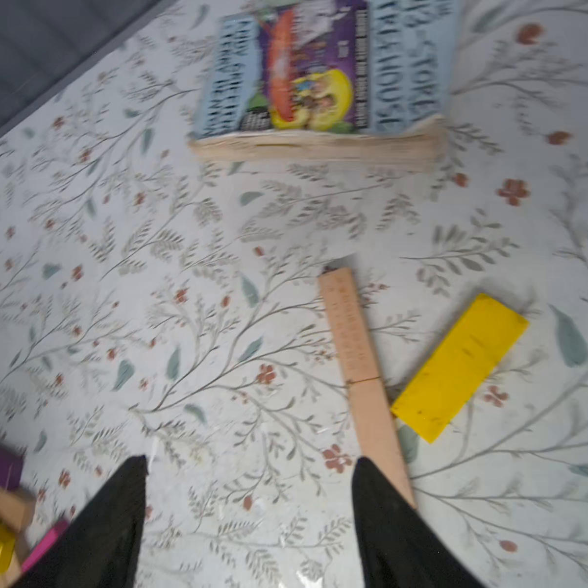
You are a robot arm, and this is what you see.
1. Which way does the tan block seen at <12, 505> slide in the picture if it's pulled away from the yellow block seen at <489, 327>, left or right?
left
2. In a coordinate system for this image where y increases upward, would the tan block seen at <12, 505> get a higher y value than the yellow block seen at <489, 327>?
no
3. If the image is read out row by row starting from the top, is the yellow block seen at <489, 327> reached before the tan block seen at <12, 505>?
yes
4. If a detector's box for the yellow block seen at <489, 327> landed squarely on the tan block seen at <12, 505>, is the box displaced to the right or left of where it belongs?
left
